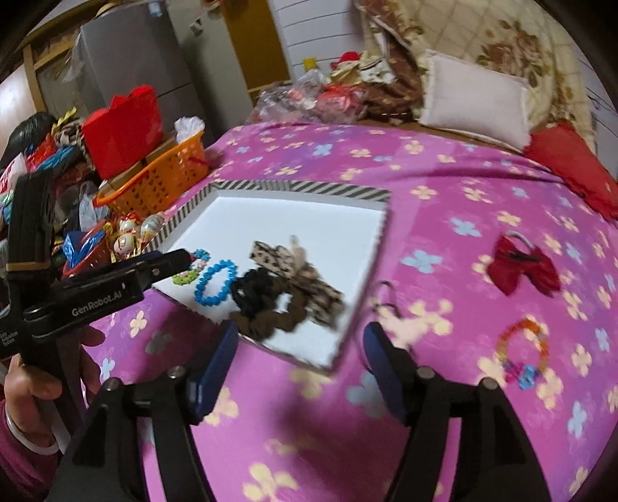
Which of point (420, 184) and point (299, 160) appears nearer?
point (420, 184)

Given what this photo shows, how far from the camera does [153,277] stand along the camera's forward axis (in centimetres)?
14.1

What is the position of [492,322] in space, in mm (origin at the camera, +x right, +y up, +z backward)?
(187, -56, -165)

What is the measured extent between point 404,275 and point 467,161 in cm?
30.5

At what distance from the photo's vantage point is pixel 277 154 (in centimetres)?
52.5

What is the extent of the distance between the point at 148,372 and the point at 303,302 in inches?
7.97

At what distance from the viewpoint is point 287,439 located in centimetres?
15.0

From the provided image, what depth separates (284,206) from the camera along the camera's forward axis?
35.1 centimetres

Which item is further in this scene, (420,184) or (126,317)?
(420,184)

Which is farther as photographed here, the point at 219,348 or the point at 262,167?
the point at 262,167

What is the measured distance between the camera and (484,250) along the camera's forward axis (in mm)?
220

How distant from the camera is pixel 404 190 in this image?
1.071 ft

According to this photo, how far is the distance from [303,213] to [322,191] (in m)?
0.04

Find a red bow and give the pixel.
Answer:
[521, 270]

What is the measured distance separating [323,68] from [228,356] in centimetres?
123.5

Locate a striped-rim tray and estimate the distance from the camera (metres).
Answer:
[297, 188], 0.336 metres

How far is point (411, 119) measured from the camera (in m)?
0.63

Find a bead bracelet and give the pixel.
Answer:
(523, 353)

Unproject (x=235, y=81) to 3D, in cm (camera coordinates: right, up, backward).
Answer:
(-40.0, 115.3, -112.2)

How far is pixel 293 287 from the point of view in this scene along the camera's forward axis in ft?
0.75

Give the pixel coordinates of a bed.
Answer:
[347,162]
